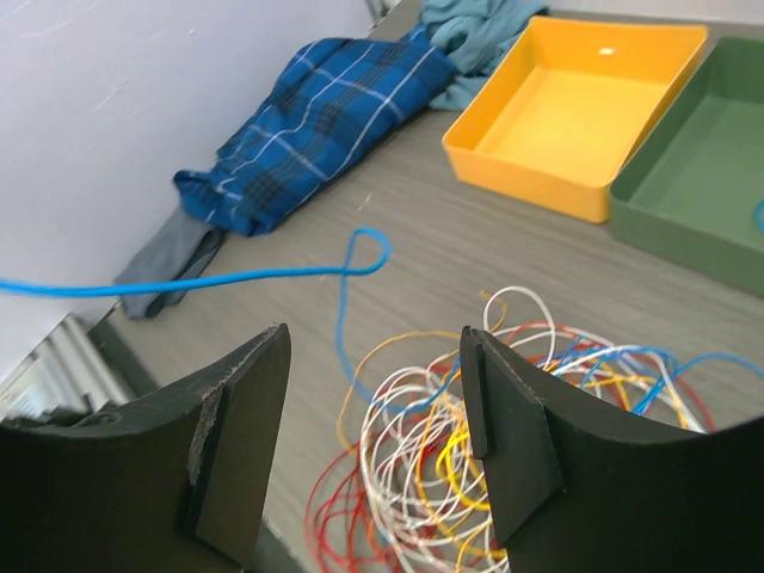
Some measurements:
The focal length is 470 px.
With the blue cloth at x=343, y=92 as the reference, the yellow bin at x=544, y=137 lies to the right in the picture.
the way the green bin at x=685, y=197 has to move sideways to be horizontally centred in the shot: left.
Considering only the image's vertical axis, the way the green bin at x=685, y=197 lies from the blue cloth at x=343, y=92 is down.
